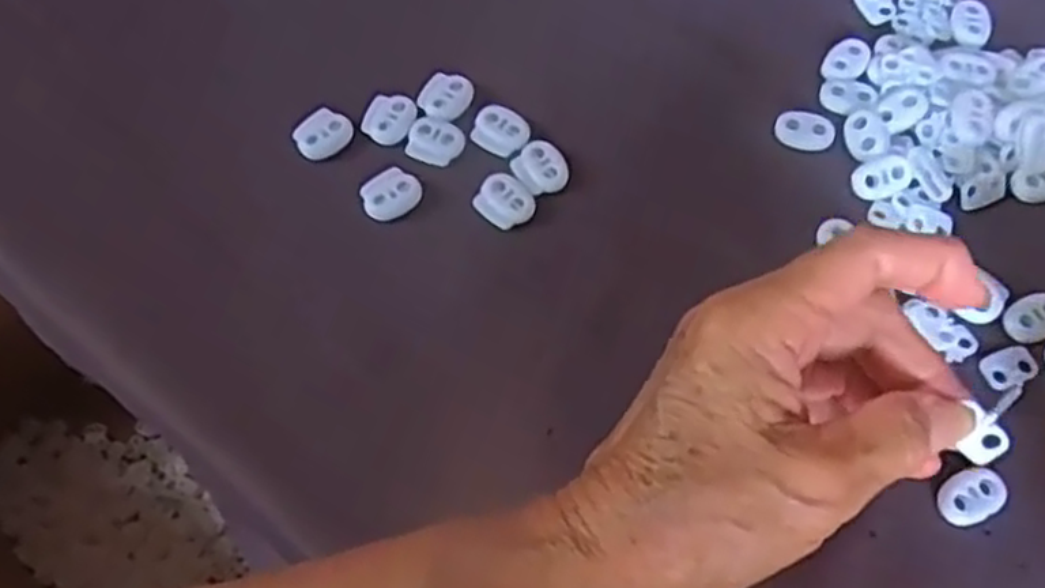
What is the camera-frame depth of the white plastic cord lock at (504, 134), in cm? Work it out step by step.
Edge pixels: (476, 116), (527, 142)
Real size across the view: about 2.3 cm
Size in the image = sqrt((527 - 476)^2 + (142 - 116)^2) = 57 px
Focal length: about 910 px
Distance from the camera = focal length * real size / size in the image = 910 * 2.3 / 57 = 36.7 cm
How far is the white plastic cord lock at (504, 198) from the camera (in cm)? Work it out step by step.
Edge pixels: (482, 182), (529, 221)
Real size across the view: about 2.3 cm
Size in the image = sqrt((529 - 482)^2 + (221 - 182)^2) = 61 px
Distance from the camera = focal length * real size / size in the image = 910 * 2.3 / 61 = 34.3 cm
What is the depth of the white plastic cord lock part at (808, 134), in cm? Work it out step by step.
Edge pixels: (773, 125), (835, 137)
Real size across the view: about 2.5 cm
Size in the image = sqrt((835 - 773)^2 + (137 - 125)^2) = 63 px
Distance from the camera = focal length * real size / size in the image = 910 * 2.5 / 63 = 36.1 cm
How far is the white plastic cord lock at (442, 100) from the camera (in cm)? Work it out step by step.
Edge pixels: (417, 97), (473, 97)
Real size across the view: about 2.2 cm
Size in the image = 473 - 417 = 56 px
Distance from the camera = focal length * real size / size in the image = 910 * 2.2 / 56 = 35.8 cm
